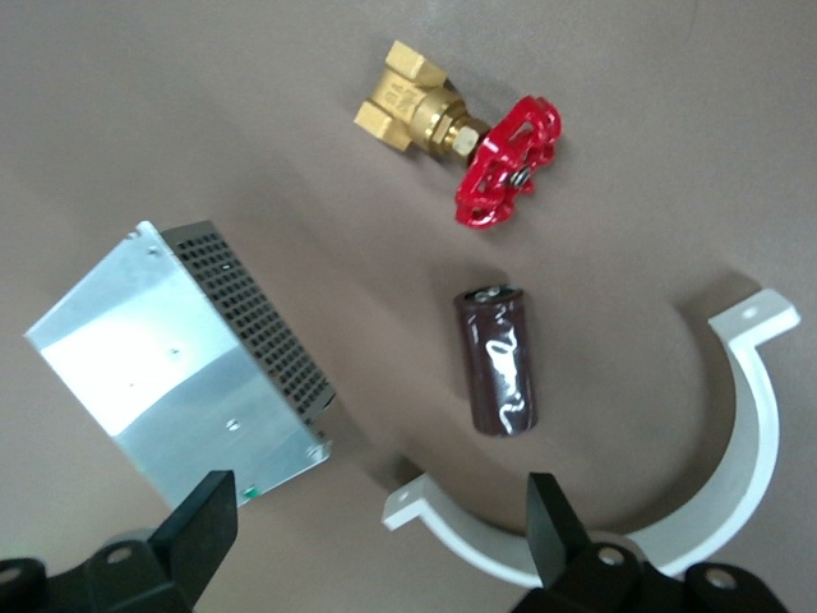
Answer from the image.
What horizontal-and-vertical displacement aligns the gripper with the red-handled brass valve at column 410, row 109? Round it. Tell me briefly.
Roughly 0in right and 5in up.
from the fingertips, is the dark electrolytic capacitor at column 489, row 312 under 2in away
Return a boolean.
False
